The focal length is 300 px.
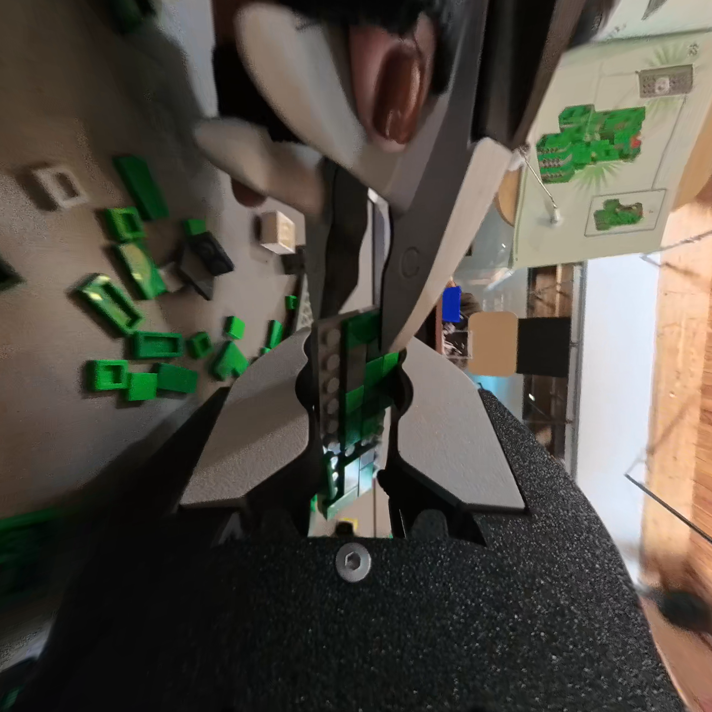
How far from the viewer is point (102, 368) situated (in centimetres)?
7.6

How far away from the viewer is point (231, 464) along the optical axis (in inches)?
2.72

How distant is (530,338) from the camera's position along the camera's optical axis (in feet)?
4.865

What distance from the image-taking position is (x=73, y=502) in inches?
2.87

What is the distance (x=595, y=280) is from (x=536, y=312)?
635mm

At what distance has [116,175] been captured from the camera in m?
0.082

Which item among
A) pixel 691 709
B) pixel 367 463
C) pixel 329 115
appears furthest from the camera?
pixel 691 709

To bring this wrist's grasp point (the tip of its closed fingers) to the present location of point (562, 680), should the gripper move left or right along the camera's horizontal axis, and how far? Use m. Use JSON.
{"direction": "right", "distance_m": 0.026}

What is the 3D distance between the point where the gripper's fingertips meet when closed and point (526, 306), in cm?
401.3

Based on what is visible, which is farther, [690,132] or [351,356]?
[690,132]

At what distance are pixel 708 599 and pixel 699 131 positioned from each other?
16.122 feet

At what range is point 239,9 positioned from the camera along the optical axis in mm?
75

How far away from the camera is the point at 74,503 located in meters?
0.073

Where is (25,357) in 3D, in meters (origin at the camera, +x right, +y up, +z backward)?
(-0.071, 0.000, -0.064)

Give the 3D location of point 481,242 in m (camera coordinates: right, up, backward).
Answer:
(1.514, 1.370, -3.614)

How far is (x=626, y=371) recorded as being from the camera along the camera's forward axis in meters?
3.256

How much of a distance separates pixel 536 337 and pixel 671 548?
3764 mm

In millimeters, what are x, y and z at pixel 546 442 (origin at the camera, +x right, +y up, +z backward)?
(2317, -1056, -3642)

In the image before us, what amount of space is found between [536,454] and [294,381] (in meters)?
0.069

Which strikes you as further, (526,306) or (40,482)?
(526,306)

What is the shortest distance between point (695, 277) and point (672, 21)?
4.167 m

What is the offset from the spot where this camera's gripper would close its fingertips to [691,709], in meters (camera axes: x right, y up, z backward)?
(2.651, -2.804, -2.218)

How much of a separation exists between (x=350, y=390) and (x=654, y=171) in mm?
437

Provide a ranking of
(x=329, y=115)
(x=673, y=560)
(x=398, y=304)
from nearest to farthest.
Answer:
(x=329, y=115) → (x=398, y=304) → (x=673, y=560)

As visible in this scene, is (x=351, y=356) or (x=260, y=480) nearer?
(x=260, y=480)

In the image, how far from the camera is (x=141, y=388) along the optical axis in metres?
0.086

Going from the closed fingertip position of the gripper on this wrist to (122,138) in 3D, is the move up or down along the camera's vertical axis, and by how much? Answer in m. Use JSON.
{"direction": "up", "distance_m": 0.051}
